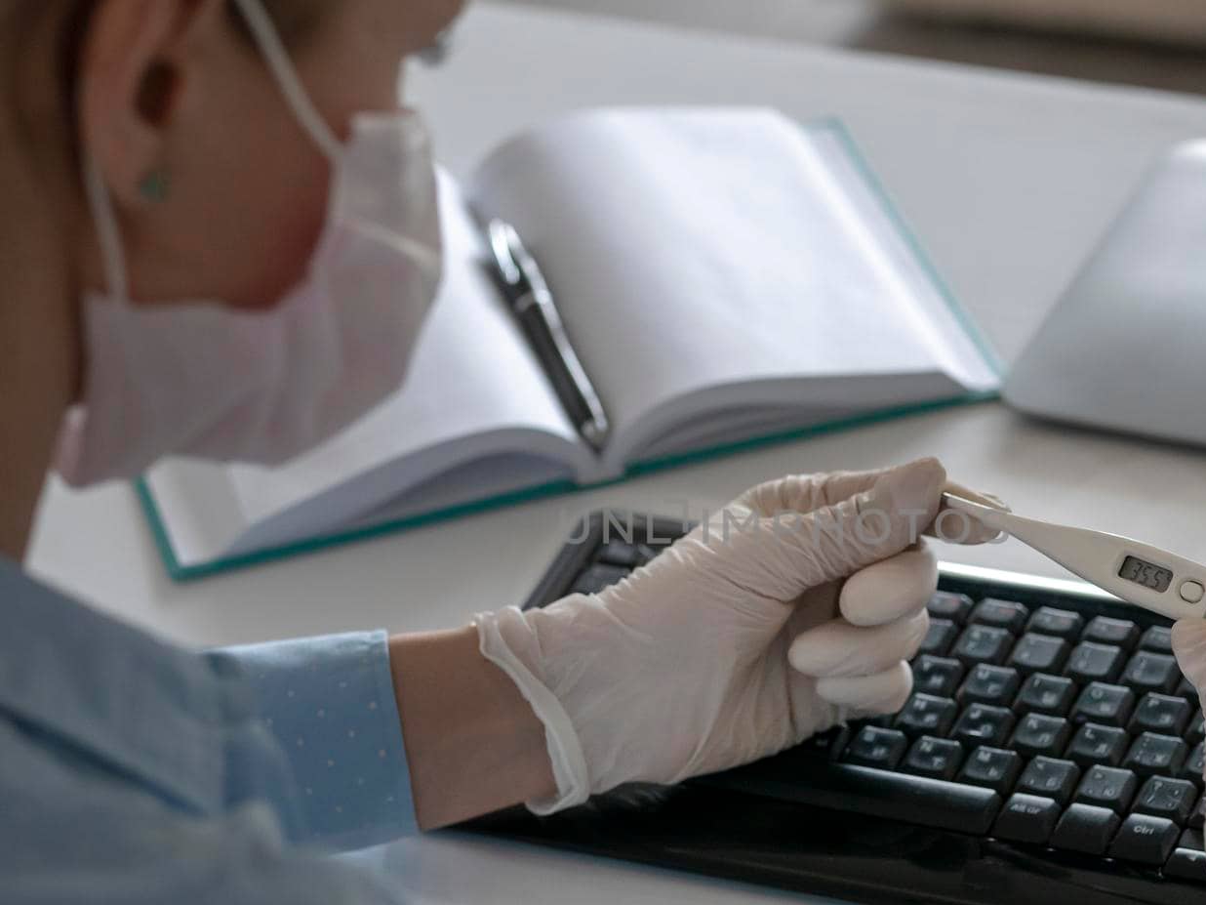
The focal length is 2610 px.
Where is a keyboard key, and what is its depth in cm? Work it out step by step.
Pixel: (866, 793)
Edges: (707, 778), (1001, 808)
Size in the image = sqrt((1001 - 707)**2 + (808 - 778)**2) = 296 px
True size ~ 8.2 cm
Depth = focal length * true size / size in the image = 2610 * 8.2 / 296 = 72.3 cm
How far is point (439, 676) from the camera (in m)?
0.767
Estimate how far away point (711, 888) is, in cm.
72.0
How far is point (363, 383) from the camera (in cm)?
67.9
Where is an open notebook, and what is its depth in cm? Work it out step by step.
Pixel: (647, 309)
Edges: (153, 521), (897, 216)
Size in the image = sqrt((897 - 153)**2 + (521 - 216)**2) = 804 px
True size ~ 27.5 cm
Depth = focal length * true size / size in the image = 2610 * 27.5 / 804 = 89.3 cm
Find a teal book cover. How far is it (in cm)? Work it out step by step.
Pixel: (636, 469)
Edges: (174, 575), (954, 294)
Size in the image = sqrt((954 - 174)**2 + (575 - 294)**2) = 829 px
True size ~ 28.0 cm
Depth = focal length * true size / size in the image = 2610 * 28.0 / 829 = 88.2 cm
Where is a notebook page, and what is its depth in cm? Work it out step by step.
Pixel: (706, 263)
Edges: (481, 169), (959, 385)
Size in the image = sqrt((959 - 481)**2 + (385 - 169)**2) = 525 px
True size ~ 18.6 cm
Depth = focal length * true size / size in the image = 2610 * 18.6 / 525 = 92.5 cm
